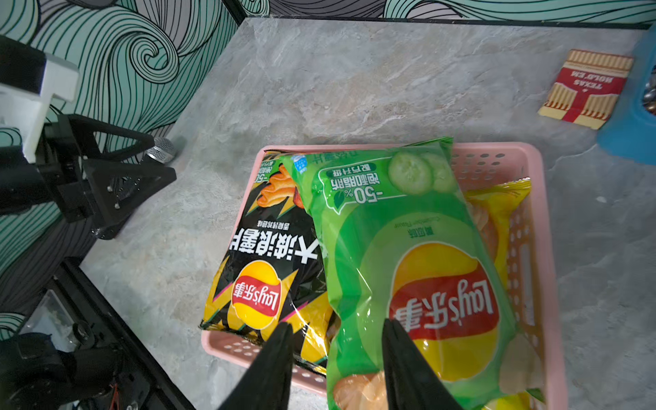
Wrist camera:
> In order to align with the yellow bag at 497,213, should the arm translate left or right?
right
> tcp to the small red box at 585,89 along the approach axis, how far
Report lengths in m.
0.264 m
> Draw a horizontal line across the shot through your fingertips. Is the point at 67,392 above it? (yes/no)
no
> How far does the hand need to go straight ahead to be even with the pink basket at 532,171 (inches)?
6.0 in
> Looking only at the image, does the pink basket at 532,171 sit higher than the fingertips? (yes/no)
yes
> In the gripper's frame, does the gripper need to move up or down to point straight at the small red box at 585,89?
up
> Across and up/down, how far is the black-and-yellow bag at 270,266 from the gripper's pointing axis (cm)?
left by 6.2 cm; down by 6.1 cm
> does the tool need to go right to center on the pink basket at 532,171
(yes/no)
yes
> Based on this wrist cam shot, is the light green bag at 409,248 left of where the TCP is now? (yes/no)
no
